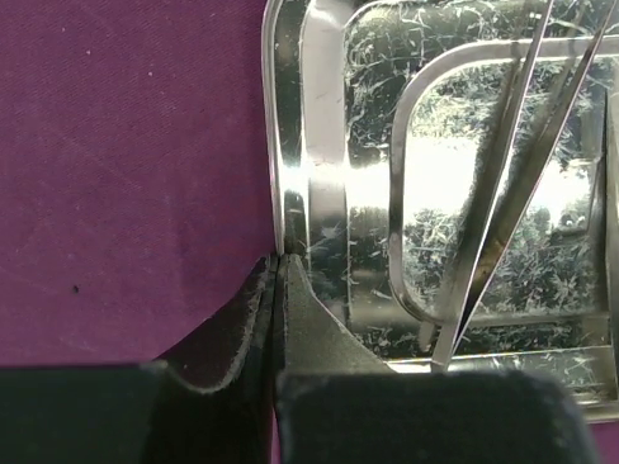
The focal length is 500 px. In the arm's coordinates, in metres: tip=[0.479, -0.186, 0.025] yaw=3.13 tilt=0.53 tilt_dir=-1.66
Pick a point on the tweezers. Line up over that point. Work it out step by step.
Tweezers: pixel (491, 226)
Where the gripper would land: (281, 254)
Offset right in the picture ≈ 0.064 m
Offset up in the picture ≈ 0.009 m
Picture right, in the arm's axes = (cos(yaw), sin(yaw)) = (cos(3.13), sin(3.13)) = (-1.000, 0.012)
Picture up, in the arm's axes = (-sin(yaw), cos(yaw)) = (-0.012, -1.000)
Move = offset right · picture right + offset up · picture up = 0.064 · (-1.000, 0.012) + 0.009 · (-0.012, -1.000) = (-0.064, -0.008) m
New position = tip + move = (0.479, -0.186) + (-0.064, -0.008) = (0.415, -0.194) m
Length of the move = √((-0.064)² + (-0.008)²) = 0.064 m
Lined up already (within 0.02 m)? 0.064 ≥ 0.02, so no
